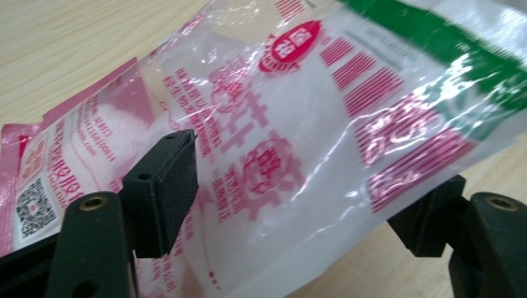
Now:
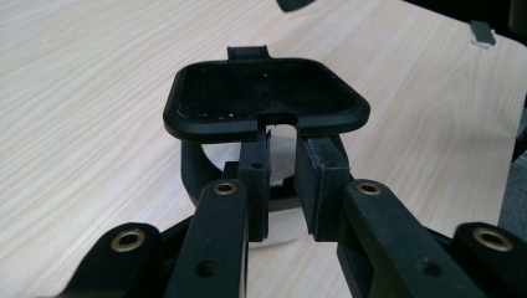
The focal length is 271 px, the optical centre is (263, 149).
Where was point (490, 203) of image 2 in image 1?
out of view
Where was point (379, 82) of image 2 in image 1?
out of view
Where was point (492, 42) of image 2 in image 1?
out of view
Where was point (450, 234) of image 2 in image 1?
out of view
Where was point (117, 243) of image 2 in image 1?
on the gripper
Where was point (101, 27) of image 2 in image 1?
out of view
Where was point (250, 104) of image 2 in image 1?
moved
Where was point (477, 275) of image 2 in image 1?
on the gripper
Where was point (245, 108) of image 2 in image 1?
moved
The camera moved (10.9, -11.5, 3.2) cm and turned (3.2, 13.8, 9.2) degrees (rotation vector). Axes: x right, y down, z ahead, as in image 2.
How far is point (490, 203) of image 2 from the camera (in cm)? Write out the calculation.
Same point in image 1: out of view, so can't triangulate
Estimated depth ≈ 20.5 cm
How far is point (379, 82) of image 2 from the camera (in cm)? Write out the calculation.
Same point in image 1: out of view, so can't triangulate
Estimated depth ≈ 27.4 cm
